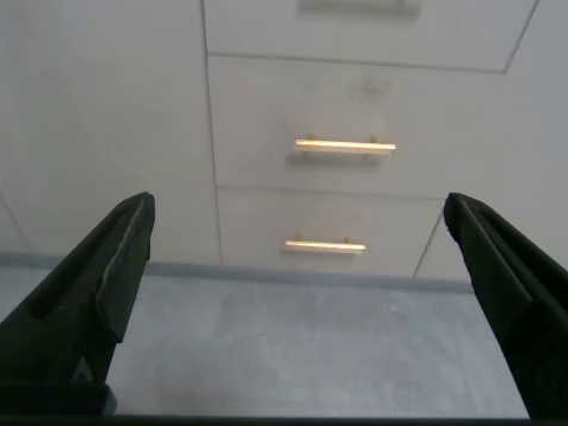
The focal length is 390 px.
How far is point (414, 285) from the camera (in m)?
0.877
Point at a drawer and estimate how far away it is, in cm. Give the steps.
Location: (266, 217)
Edge pixels: (220, 226), (427, 238)
Apparent span = √((427 - 220)² + (238 - 226)²) = 207 px
Real span ≈ 39.7 cm
Depth = focal length × real span / apparent span = 390 × 39.7 / 207 = 74.8 cm
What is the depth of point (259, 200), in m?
0.696
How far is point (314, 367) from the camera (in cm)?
73.8
